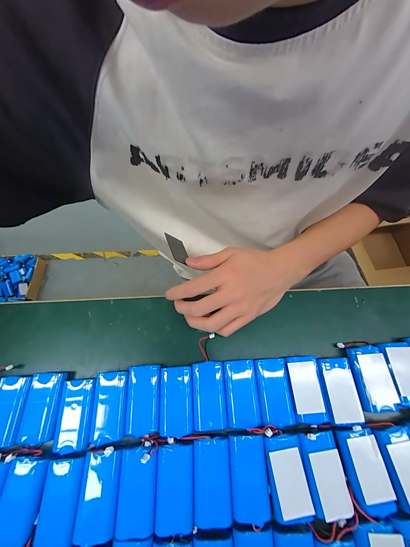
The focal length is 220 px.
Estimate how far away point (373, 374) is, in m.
0.24
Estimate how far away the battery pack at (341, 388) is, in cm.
24.6
